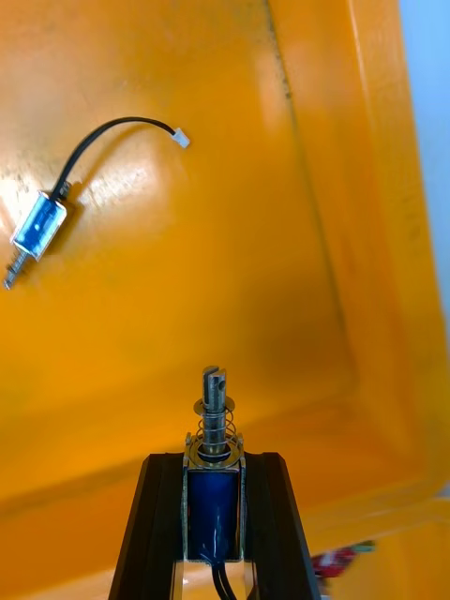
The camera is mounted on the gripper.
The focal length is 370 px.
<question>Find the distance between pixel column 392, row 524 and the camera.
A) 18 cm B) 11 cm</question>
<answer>A) 18 cm</answer>
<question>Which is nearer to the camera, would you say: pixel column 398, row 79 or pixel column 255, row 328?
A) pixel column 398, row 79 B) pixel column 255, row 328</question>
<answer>A) pixel column 398, row 79</answer>
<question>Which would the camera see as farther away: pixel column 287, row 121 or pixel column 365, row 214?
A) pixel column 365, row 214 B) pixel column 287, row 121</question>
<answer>B) pixel column 287, row 121</answer>
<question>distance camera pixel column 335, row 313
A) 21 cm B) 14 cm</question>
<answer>A) 21 cm</answer>
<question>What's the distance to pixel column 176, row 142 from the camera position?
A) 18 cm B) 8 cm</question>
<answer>A) 18 cm</answer>
